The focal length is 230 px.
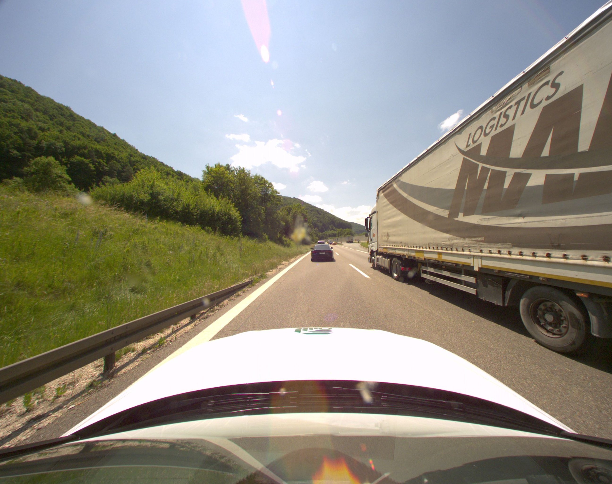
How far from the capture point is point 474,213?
4471 mm

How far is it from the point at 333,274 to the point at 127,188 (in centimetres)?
2047

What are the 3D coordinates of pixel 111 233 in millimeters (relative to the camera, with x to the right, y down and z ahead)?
(-8256, -302, 9527)

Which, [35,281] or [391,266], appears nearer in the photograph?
[35,281]

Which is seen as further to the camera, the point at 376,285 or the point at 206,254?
the point at 206,254

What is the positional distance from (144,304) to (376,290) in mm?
6117

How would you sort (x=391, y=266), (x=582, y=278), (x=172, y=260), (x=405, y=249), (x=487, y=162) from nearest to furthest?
1. (x=582, y=278)
2. (x=487, y=162)
3. (x=405, y=249)
4. (x=391, y=266)
5. (x=172, y=260)

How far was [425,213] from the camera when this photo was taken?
6417 millimetres

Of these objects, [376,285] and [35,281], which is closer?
[35,281]

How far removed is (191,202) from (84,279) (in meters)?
20.6

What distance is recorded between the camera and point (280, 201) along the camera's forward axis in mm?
51557

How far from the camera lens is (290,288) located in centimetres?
779

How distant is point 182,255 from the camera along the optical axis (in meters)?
12.0

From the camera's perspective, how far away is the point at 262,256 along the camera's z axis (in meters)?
22.3

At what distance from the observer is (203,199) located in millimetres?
25952

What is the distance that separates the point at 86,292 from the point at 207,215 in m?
21.8

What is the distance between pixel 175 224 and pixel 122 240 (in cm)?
1310

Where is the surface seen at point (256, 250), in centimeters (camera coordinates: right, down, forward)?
(-598, 109, 2565)

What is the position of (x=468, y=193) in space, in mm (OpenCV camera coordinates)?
(3189, -943, 4631)

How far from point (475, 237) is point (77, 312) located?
8.41 m

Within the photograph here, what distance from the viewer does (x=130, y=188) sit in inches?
804

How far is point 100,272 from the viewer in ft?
23.2

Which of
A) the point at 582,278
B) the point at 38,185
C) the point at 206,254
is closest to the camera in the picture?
the point at 582,278
